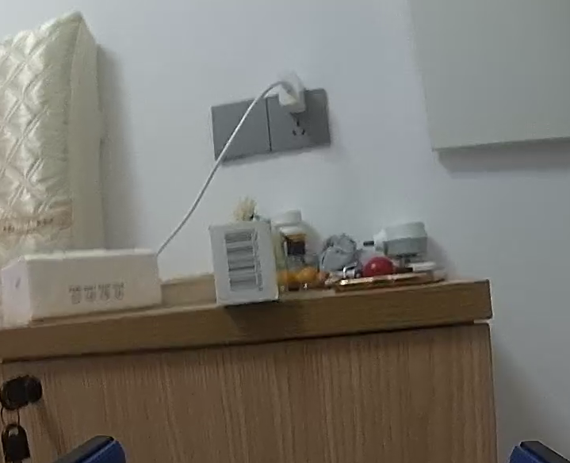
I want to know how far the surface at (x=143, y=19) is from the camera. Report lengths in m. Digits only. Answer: 0.91
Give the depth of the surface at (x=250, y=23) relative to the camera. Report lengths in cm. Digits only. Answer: 87
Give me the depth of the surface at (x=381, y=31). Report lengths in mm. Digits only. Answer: 828
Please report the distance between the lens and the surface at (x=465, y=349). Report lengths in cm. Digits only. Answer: 36
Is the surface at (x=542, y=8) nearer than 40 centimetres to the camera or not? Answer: No.
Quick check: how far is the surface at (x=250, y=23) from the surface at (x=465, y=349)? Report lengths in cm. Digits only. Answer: 67
